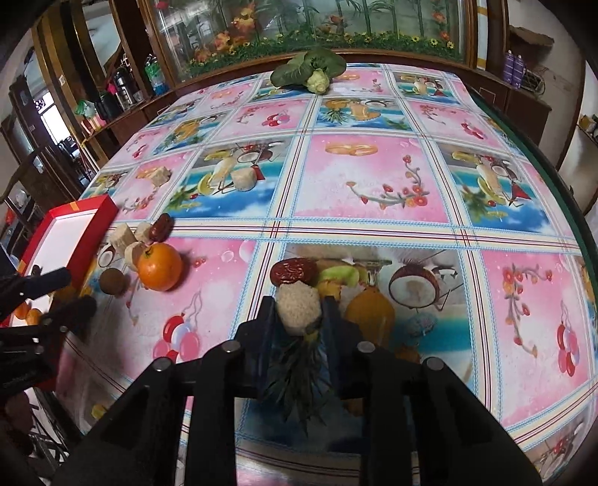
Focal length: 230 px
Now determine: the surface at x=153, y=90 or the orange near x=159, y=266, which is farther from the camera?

The surface at x=153, y=90.

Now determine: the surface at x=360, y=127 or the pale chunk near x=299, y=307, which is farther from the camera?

The surface at x=360, y=127.

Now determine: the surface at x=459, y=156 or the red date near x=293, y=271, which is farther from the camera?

The surface at x=459, y=156.

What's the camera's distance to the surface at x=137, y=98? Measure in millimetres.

Around 1082 millimetres.

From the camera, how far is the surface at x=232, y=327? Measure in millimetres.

Around 129 millimetres.

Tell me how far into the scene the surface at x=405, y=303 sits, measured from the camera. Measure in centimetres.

Around 12.1 centimetres.

